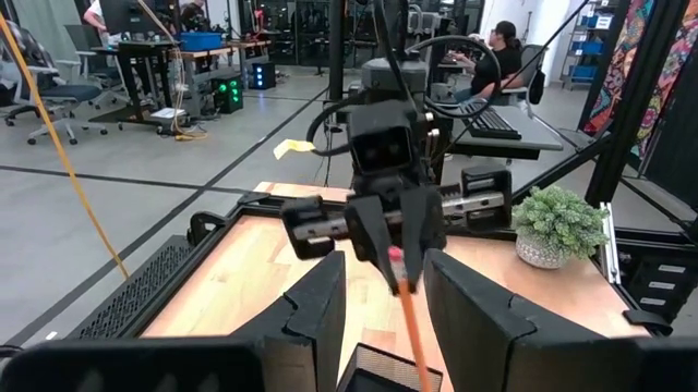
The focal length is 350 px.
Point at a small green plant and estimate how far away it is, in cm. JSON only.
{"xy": [556, 219], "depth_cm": 59.0}
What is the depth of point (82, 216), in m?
2.335
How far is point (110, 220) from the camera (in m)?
2.304
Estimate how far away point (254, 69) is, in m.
5.528
